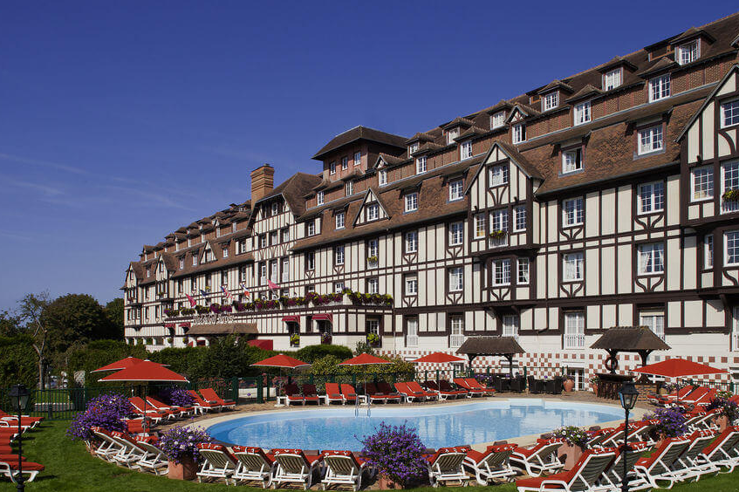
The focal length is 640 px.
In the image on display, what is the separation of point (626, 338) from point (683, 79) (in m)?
11.5

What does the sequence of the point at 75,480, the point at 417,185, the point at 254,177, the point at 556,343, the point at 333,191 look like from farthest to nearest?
the point at 254,177
the point at 333,191
the point at 417,185
the point at 556,343
the point at 75,480

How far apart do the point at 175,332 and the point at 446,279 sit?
3760 cm

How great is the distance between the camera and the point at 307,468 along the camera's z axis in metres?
11.6

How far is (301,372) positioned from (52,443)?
58.3 ft

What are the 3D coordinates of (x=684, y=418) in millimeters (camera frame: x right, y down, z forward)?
(7041, 3855, 14292)

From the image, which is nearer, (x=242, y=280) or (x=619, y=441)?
(x=619, y=441)

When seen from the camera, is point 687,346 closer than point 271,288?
Yes

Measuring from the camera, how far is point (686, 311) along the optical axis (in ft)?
78.7

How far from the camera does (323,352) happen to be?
36.0 m

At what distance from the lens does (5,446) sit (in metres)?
11.9

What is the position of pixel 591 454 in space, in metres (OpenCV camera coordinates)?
(3.39, 3.20, 9.76)

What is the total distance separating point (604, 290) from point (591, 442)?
15082 millimetres

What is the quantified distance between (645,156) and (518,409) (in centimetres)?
1124

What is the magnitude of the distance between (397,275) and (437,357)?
11125 millimetres

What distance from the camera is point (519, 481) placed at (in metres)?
10.3

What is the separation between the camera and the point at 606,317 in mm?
26546

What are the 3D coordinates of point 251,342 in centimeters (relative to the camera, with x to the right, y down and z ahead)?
(-817, 669, 4400)

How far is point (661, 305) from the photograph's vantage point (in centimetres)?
2500

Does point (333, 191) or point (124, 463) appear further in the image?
point (333, 191)

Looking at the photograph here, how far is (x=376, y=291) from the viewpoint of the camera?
3866cm

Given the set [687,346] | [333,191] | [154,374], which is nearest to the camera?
[154,374]

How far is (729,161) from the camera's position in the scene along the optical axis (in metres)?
22.6
